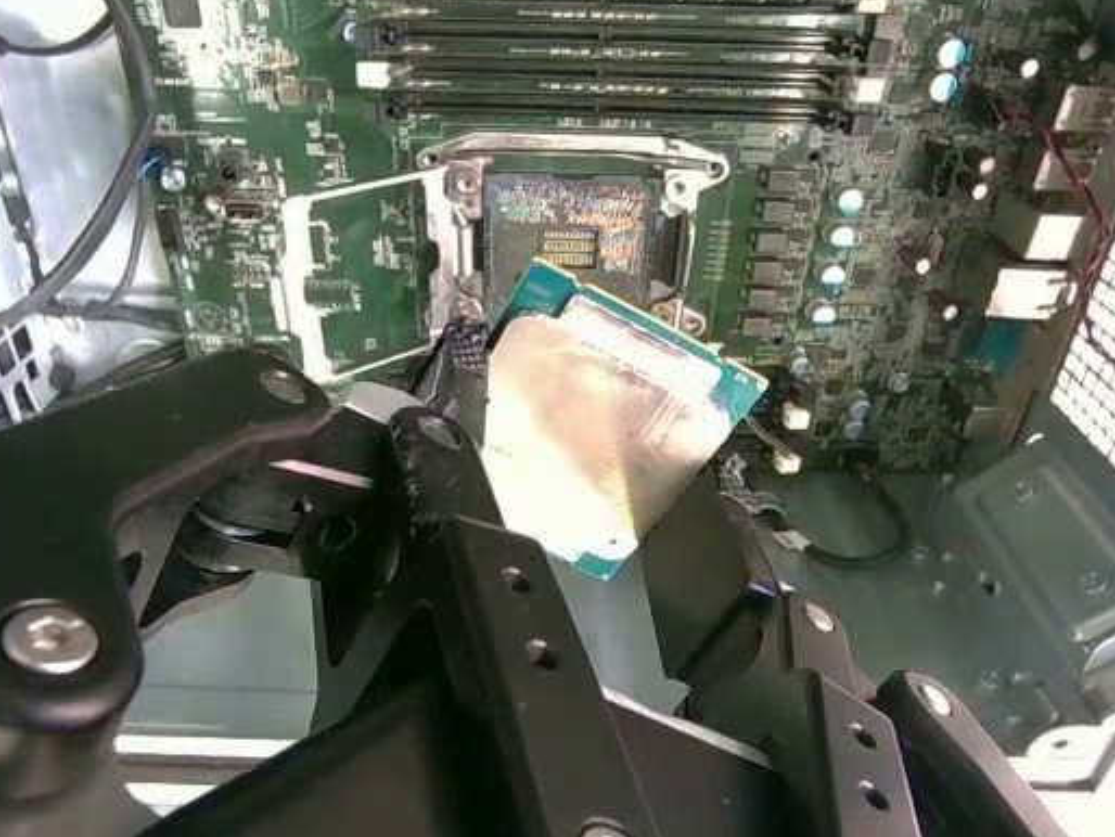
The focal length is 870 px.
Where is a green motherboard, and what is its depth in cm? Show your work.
Location: (769, 159)
Opposite edges: (159, 221), (990, 221)
Size in the image = 990 - 159 = 831 px
Physical size ≈ 28.4 cm
Distance from the camera = focal length * physical size / size in the image = 870 * 28.4 / 831 = 29.7 cm
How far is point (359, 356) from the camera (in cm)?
32.6
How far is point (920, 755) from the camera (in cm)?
10.3
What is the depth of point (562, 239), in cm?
29.5
